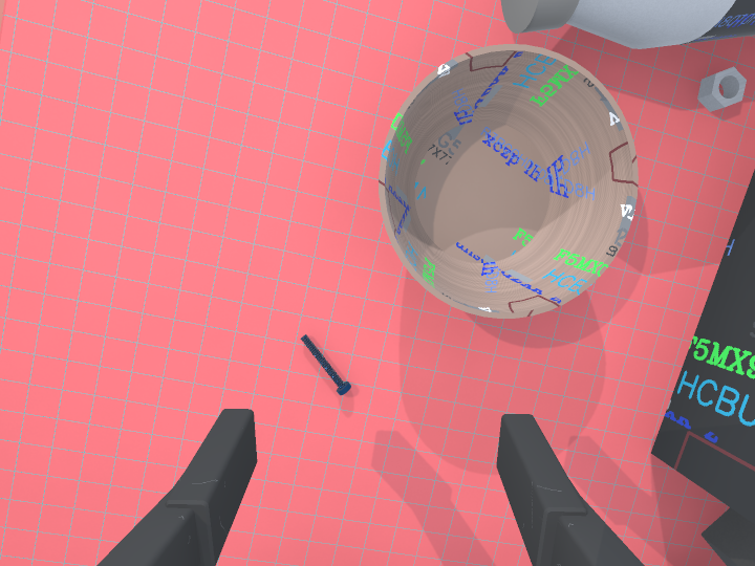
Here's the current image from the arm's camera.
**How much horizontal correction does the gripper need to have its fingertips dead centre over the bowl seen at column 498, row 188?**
3.1 inches.

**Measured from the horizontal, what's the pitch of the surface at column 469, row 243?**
0°.

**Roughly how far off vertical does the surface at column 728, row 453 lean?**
0°.

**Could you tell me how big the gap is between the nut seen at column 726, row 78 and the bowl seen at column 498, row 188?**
2.4 inches.

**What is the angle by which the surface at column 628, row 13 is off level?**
67°.

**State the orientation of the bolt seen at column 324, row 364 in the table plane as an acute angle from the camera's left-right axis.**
54°.

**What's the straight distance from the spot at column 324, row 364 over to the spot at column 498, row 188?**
3.5 inches.

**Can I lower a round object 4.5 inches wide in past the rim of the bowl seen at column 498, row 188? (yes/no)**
No.

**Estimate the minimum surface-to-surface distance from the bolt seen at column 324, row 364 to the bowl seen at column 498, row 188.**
1.9 inches.

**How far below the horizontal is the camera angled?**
81°.

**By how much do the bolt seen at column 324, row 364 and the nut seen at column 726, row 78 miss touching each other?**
6.8 inches.

